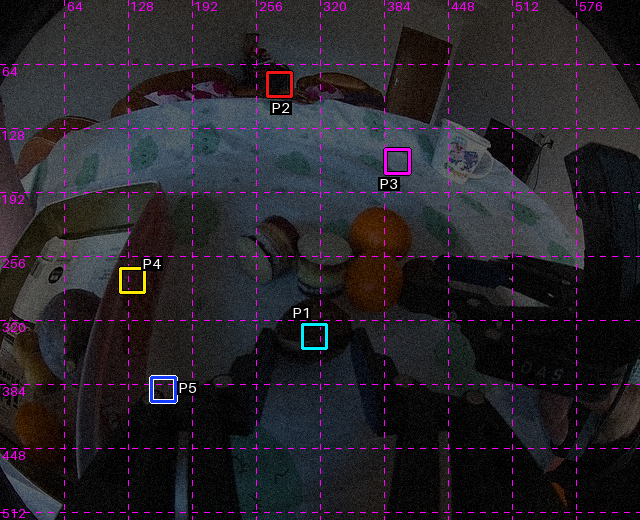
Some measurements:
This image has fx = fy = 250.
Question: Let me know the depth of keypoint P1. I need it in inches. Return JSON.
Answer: {"value_in": 4.2}

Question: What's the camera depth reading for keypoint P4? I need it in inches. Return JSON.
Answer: {"value_in": 4.0}

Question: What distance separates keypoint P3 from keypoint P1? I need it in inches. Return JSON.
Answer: {"value_in": 14.0}

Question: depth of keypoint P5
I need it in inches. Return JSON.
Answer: {"value_in": 3.9}

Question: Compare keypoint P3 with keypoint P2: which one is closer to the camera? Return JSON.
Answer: {"value": "keypoint P3"}

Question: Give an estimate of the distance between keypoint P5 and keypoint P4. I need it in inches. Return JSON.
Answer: {"value_in": 2.3}

